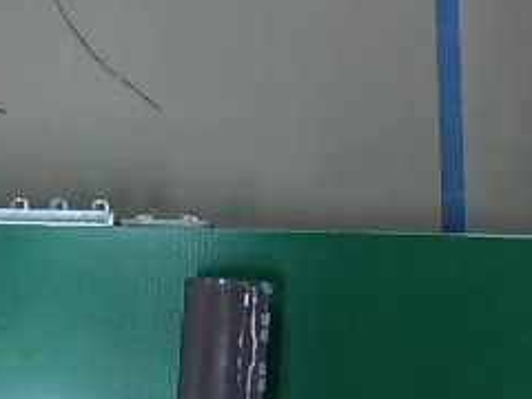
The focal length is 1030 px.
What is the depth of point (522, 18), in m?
0.431
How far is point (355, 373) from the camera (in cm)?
36.8
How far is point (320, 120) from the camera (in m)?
0.431
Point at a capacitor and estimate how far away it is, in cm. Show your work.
Location: (227, 309)
Opposite edges: (179, 354), (265, 359)
Size in the image = sqrt((265 - 179)**2 + (359 - 354)**2) = 86 px
Real size ~ 3.0 cm
Depth = focal length * real size / size in the image = 1030 * 3.0 / 86 = 35.9 cm
